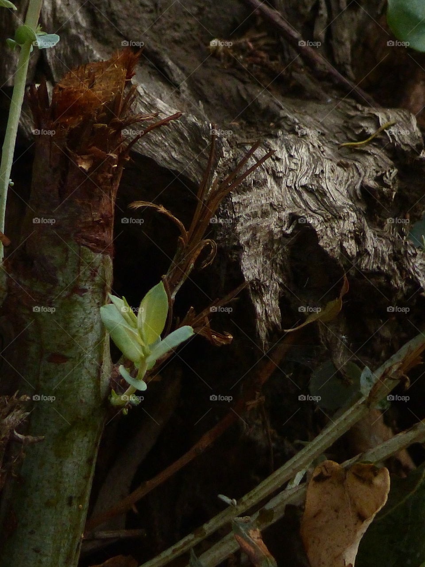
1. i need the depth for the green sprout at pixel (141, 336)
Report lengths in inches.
11.8 inches
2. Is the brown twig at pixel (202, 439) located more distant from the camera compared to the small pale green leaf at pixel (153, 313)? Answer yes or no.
yes
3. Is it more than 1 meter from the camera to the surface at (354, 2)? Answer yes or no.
no
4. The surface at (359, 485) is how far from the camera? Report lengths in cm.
32.6 centimeters
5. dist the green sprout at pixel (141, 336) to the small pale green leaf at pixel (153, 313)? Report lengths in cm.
1.0 centimeters
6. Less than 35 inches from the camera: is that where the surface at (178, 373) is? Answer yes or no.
yes
